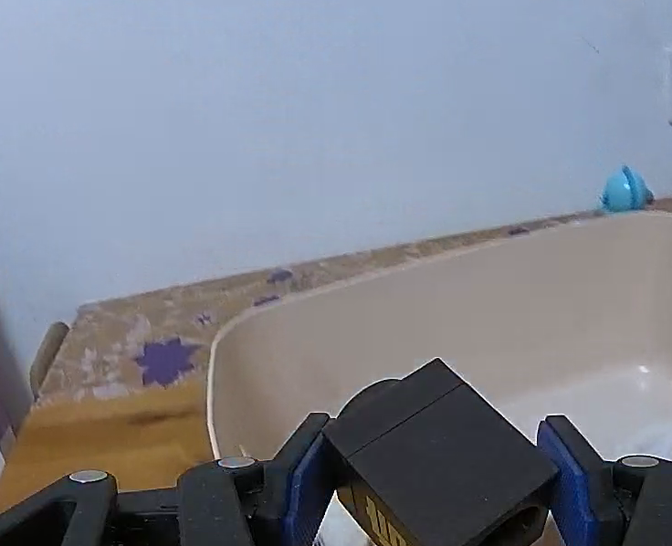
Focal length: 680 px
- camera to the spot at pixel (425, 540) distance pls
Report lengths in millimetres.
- ~113 millimetres.
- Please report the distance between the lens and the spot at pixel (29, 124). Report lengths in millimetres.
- ~631 millimetres.
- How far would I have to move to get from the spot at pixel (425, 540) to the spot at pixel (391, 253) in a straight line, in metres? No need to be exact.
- ~0.59 metres.
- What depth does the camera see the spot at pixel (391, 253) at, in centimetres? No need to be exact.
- ~70 centimetres.
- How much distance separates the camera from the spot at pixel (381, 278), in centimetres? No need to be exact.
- ~38 centimetres.
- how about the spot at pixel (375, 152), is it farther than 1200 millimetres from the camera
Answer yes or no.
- No.
